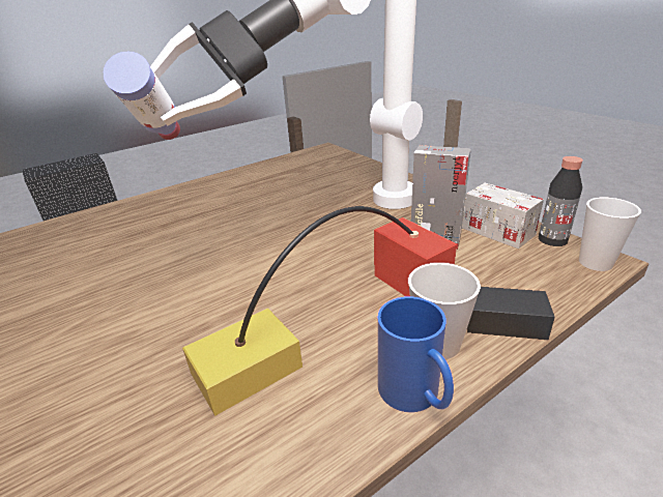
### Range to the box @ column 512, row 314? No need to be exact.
57 cm

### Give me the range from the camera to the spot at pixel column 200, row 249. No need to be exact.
85 cm

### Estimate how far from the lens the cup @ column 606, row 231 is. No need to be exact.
67 cm

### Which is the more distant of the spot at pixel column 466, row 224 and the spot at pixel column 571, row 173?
the spot at pixel column 466, row 224

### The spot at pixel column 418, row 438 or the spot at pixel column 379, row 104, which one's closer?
the spot at pixel column 418, row 438

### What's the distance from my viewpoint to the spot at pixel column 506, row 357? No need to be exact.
56 cm

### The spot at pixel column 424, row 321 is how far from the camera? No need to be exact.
51 cm

